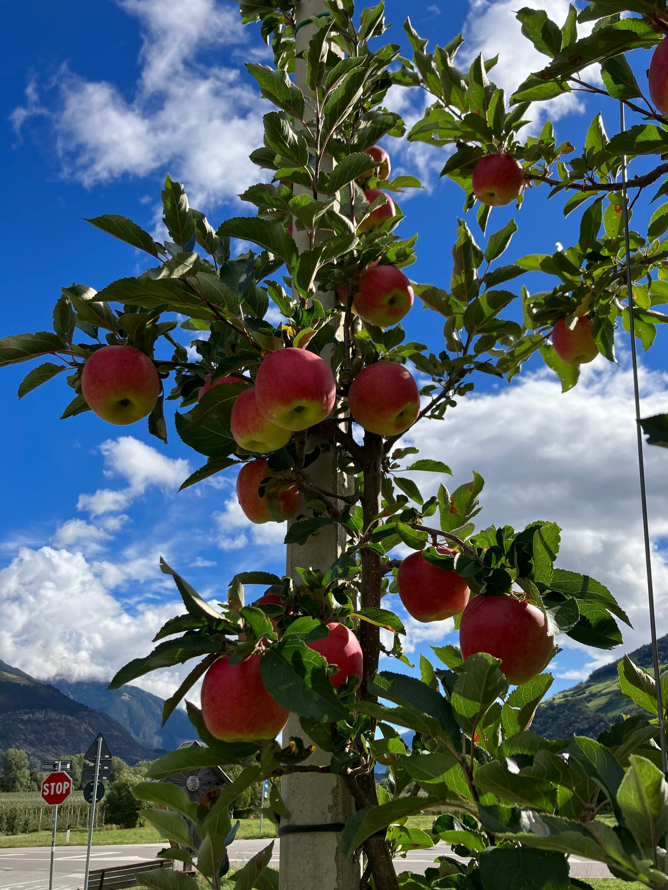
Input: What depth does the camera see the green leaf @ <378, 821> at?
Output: About 745 mm from the camera.
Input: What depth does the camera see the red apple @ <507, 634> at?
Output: About 868 mm from the camera.
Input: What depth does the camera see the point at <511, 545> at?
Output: About 906 mm from the camera.
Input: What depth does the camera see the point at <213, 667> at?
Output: About 858 mm from the camera.
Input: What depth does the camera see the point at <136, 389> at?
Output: About 1044 mm from the camera.
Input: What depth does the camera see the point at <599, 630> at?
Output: About 881 mm from the camera.
